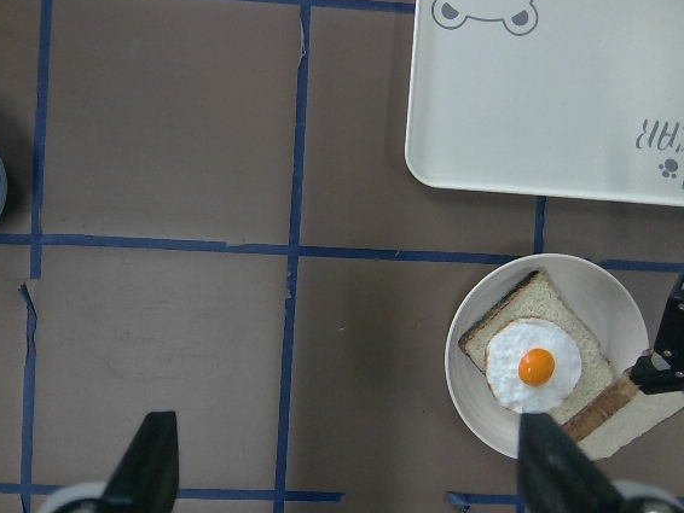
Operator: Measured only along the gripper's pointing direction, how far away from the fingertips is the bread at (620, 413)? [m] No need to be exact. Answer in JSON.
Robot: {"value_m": 0.23}
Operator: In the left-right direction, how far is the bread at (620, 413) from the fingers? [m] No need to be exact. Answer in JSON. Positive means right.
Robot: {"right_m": 0.22}
